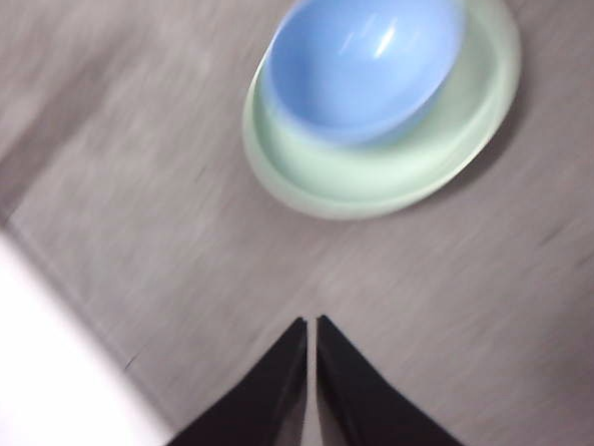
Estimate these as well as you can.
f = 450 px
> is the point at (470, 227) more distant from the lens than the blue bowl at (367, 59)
Nope.
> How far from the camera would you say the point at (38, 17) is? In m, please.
Maybe 0.566 meters.
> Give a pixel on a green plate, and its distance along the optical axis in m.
(382, 168), 0.335 meters
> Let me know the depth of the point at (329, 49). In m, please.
Depth: 0.367 meters.
